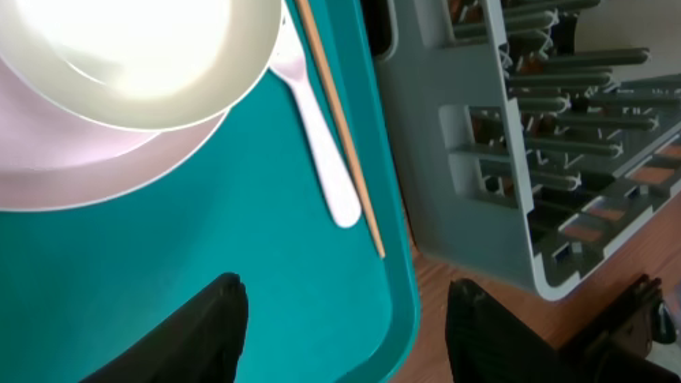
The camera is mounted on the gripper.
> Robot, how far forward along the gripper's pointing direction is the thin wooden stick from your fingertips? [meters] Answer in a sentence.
The approach depth from the fingertips to the thin wooden stick is about 0.200 m.
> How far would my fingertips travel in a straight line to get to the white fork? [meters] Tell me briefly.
The white fork sits 0.188 m from the gripper's fingertips.
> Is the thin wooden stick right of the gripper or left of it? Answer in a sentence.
In the photo, the thin wooden stick is found to the left of the gripper.
